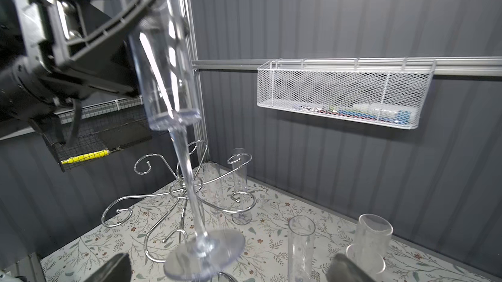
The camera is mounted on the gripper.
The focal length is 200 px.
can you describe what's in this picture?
a black robot arm is at a tall stemmed glass held upside down near a curly silver metal rack, with clear glasses on a floral-patterned surface and mesh baskets on grey panelled walls.
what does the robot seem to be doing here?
placing or removing a glass at a metal rack
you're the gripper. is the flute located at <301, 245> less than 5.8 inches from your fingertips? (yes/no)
no
